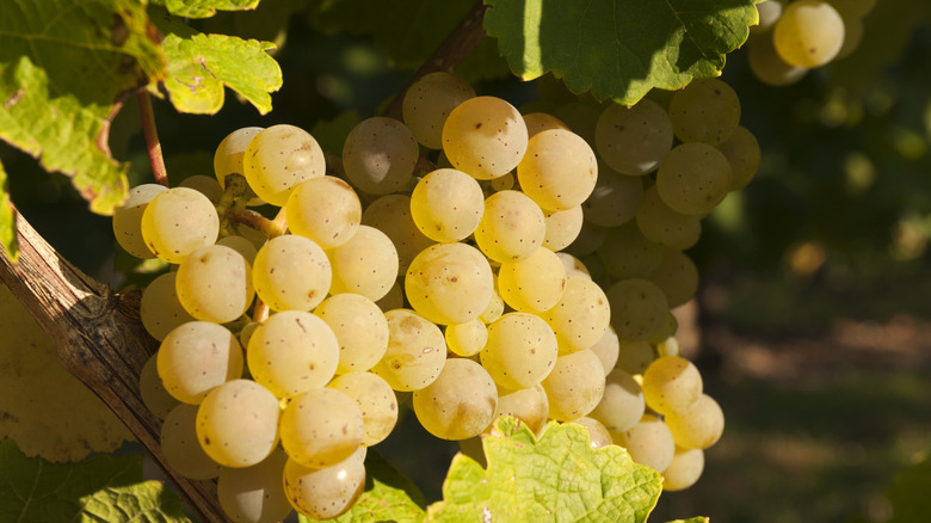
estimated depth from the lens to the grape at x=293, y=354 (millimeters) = 195
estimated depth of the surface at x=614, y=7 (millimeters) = 235
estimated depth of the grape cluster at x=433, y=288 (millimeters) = 215
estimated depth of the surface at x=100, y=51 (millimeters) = 187
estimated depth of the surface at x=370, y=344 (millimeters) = 207
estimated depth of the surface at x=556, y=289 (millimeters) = 230
